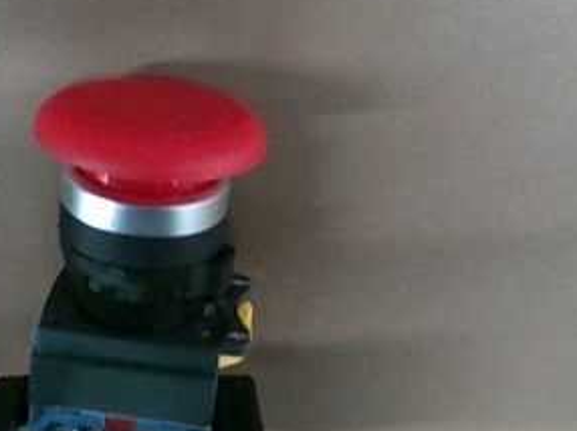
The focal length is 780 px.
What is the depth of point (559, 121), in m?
0.140
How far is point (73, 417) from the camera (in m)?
0.138
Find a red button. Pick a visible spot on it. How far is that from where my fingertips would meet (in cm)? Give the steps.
Where the fingertips would meet: at (122, 417), depth: about 16.4 cm
Red button: at (150, 139), depth: about 12.4 cm
Forward = object depth - fingertip depth = 12.4 - 16.4 = -4.0 cm
Right of the fingertips: about 0.7 cm
Down from the fingertips: about -5.9 cm
Distance = sqrt(forward^2 + right^2 + down^2) = sqrt((-4.0)^2 + 0.7^2 + (-5.9)^2) = 7.2 cm
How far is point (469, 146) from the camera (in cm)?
14.4
